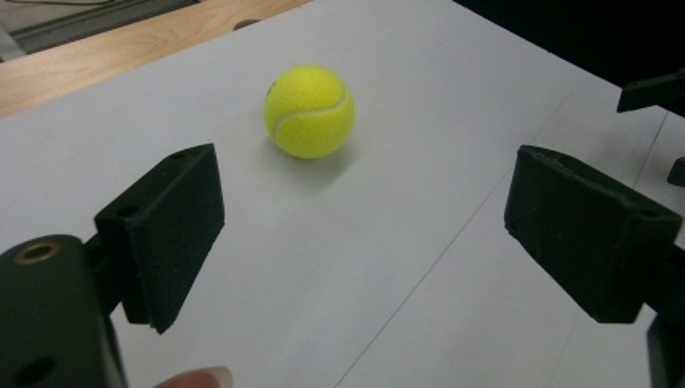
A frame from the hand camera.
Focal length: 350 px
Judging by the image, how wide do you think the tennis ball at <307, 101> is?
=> Around 6.3 cm.
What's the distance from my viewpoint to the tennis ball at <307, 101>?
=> Around 22.8 cm.
